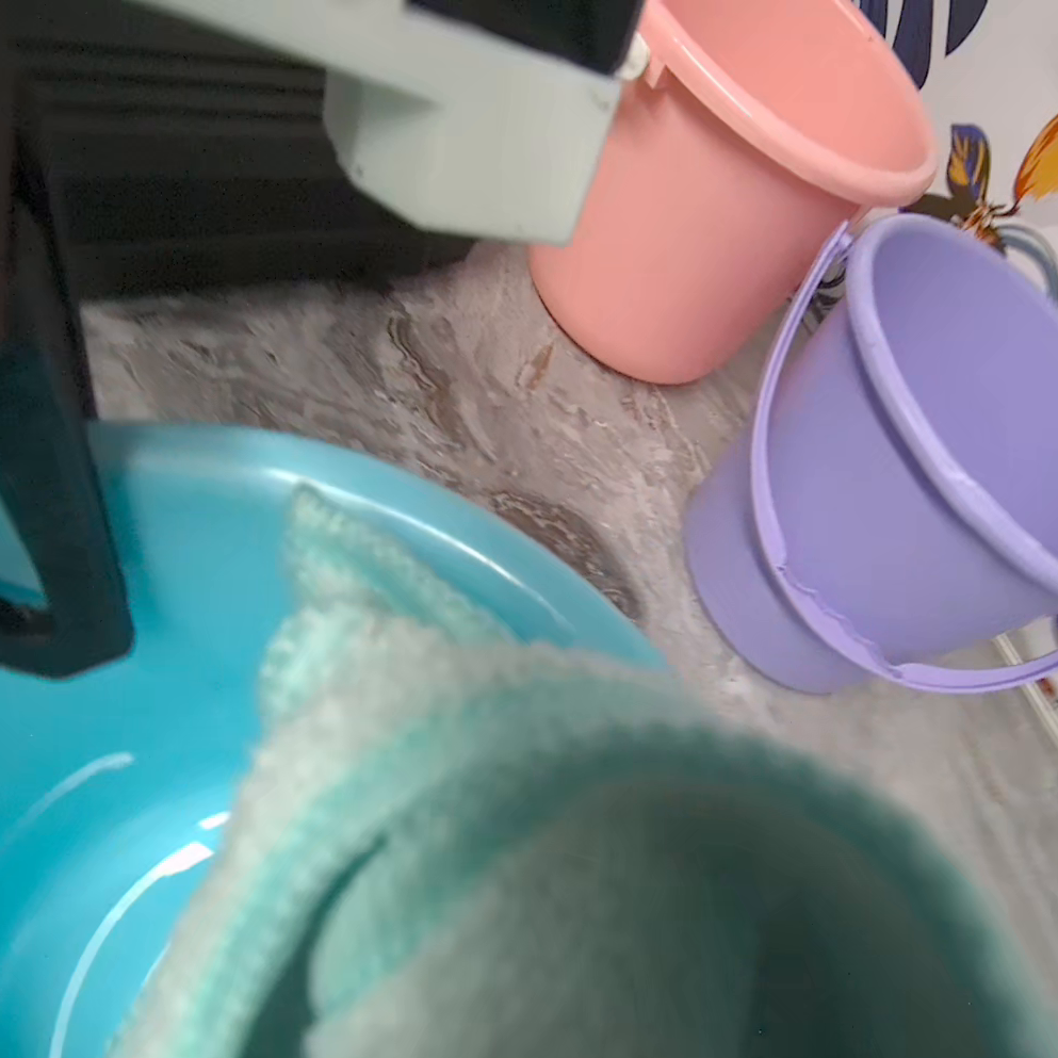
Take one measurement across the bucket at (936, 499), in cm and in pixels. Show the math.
Actual size ≈ 23.7 cm
Edges: (863, 680), (1055, 310)
Apparent size = sqrt((1055 - 863)^2 + (680 - 310)^2) = 417 px
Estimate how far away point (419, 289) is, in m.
0.453
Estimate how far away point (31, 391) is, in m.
0.085
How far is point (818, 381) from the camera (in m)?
0.336
